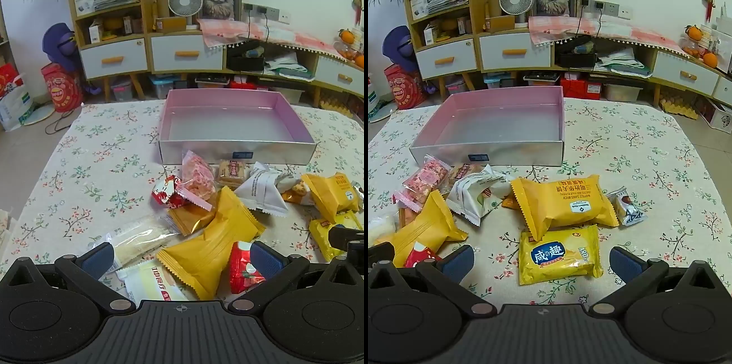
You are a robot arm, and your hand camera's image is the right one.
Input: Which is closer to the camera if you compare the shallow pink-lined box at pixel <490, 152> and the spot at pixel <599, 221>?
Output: The spot at pixel <599, 221> is closer.
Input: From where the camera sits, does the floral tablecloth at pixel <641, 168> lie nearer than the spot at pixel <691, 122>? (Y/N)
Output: Y
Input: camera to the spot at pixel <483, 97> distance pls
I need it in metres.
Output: It's about 0.423 m away.
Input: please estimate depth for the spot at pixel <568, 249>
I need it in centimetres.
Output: About 20.2 cm from the camera.
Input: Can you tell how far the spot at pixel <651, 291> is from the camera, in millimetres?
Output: That's 67 mm.
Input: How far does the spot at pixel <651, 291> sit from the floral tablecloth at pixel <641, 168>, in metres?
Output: Around 0.284 m, point to point.
